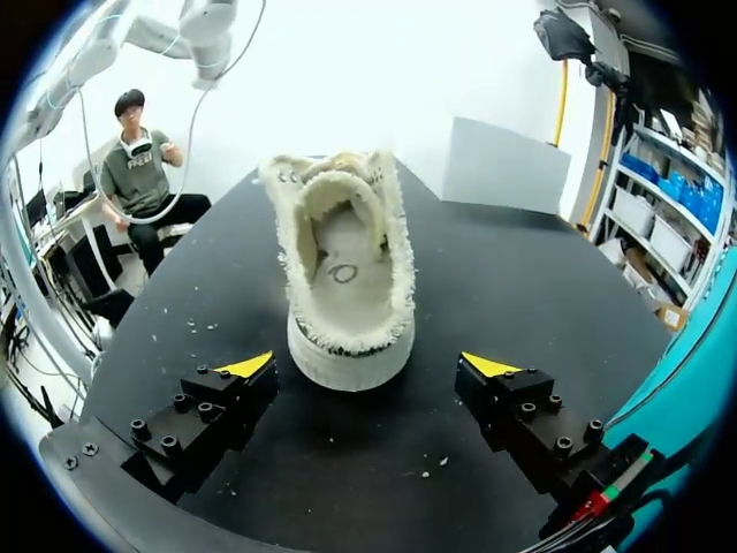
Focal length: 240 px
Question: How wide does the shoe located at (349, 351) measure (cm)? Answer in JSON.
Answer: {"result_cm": 6.7}

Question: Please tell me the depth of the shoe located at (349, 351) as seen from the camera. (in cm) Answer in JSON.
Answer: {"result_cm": 9.8}

